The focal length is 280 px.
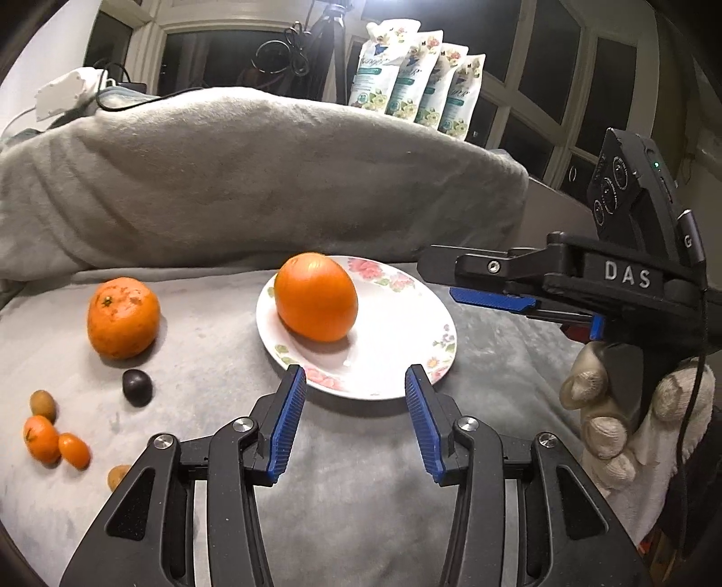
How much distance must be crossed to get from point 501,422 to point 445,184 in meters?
0.30

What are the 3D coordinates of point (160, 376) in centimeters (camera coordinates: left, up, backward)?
(15.5, -6.0, -17.5)

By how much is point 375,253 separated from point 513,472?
0.33m

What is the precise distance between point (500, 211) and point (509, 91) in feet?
4.01

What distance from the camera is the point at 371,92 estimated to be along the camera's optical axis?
383 mm

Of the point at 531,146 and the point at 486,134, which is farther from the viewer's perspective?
the point at 531,146

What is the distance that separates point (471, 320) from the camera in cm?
31.9

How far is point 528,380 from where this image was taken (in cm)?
24.9

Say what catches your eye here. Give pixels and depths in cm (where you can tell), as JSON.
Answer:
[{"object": "blanket-covered backrest", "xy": [271, 181], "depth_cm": 24.7}, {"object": "white flowered plate", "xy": [406, 343], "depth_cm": 25.6}, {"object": "white power strip", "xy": [59, 95]}, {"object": "large orange", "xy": [316, 303], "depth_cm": 20.3}, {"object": "brownish small fruit", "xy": [43, 404]}, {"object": "dark round fruit", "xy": [136, 387], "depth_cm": 14.7}]

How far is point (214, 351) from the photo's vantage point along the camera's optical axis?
0.21 metres

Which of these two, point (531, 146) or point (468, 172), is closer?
point (468, 172)

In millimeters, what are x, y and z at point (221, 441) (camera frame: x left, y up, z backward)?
(39, -41, -67)

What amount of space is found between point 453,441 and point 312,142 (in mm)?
269

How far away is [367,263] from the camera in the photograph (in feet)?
1.02

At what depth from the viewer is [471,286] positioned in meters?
0.12

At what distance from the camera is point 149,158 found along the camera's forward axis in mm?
180

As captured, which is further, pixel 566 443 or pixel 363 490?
pixel 566 443

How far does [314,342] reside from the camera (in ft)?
0.77
